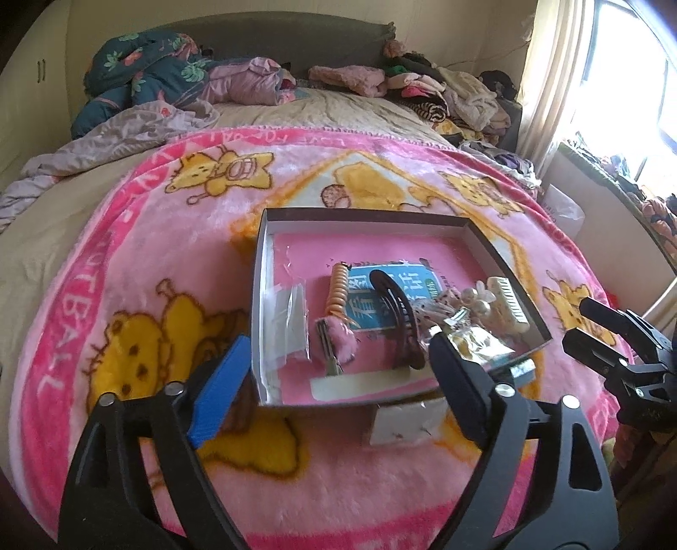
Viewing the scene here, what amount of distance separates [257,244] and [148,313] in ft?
0.45

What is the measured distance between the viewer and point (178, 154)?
43.3 centimetres

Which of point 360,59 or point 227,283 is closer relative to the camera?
point 227,283

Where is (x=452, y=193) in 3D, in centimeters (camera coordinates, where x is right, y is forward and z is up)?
(24.2, 49.9, 16.2)

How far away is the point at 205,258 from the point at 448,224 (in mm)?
337

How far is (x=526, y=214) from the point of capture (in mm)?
511

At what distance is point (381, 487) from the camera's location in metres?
0.15

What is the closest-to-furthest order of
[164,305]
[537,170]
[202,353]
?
[202,353] < [164,305] < [537,170]

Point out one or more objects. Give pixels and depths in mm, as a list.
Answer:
- white card [406, 423]: 170 mm

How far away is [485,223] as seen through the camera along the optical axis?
0.44 metres

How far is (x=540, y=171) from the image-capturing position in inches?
50.28

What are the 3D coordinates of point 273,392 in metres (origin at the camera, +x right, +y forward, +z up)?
(-0.051, 0.185, -0.096)

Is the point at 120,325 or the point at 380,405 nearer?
the point at 380,405

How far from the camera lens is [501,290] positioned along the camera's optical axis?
255 mm

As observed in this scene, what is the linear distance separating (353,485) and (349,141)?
0.68 metres

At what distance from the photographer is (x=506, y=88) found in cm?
134.3

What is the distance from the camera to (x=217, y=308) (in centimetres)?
23.4

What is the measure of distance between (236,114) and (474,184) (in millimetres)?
846
